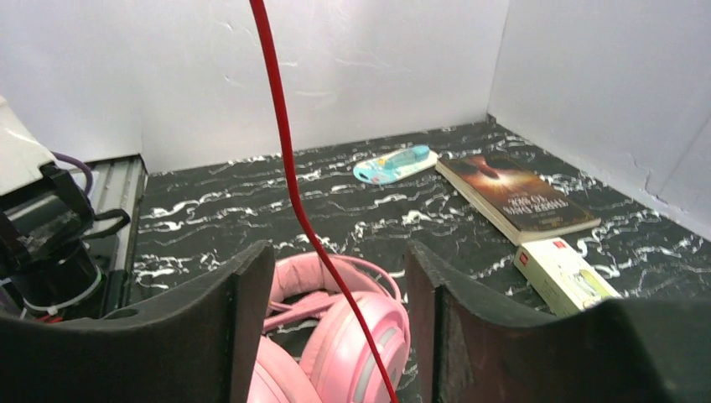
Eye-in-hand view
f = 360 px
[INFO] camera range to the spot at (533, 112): 29.0 inches
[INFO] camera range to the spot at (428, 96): 30.9 inches
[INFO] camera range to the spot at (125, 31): 20.9 inches
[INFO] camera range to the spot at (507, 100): 31.3 inches
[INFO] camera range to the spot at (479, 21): 28.7 inches
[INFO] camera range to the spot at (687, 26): 19.2 inches
